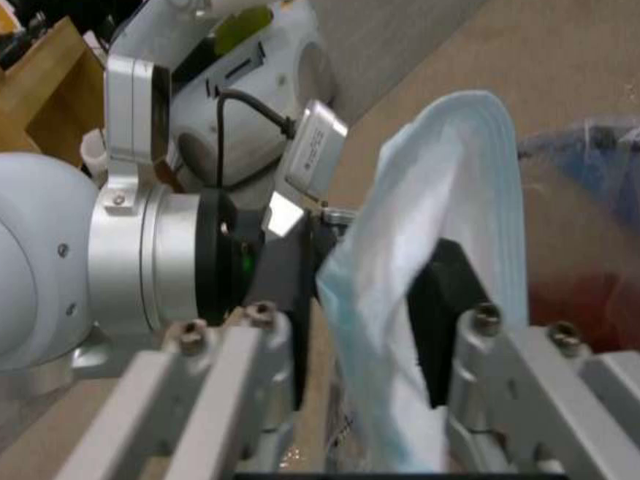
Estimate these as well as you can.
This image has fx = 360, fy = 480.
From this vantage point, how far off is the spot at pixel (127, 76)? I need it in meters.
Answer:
approximately 0.201 meters
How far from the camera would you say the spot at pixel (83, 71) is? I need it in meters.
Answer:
approximately 1.291 meters
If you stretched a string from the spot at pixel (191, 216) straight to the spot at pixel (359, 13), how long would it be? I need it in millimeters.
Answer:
approximately 1539 millimeters
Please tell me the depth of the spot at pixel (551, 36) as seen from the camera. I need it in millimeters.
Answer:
approximately 908 millimeters
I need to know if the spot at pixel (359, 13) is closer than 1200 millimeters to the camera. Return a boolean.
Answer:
false
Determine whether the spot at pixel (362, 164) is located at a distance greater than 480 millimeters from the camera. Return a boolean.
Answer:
true
